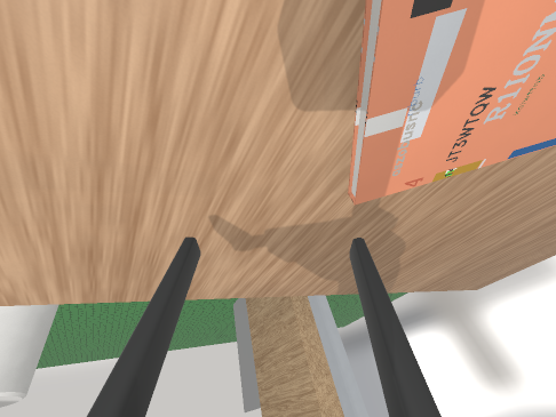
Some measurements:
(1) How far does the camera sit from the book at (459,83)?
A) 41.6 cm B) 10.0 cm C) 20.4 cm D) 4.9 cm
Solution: B)
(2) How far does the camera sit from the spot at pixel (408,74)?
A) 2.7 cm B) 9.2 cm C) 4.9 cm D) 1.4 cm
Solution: B)
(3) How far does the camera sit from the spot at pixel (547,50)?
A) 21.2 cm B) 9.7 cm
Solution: B)
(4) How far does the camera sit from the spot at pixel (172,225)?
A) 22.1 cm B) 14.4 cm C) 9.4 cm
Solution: B)
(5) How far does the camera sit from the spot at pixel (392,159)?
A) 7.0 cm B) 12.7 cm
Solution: B)
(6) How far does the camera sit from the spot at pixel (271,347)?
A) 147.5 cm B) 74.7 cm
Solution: A)
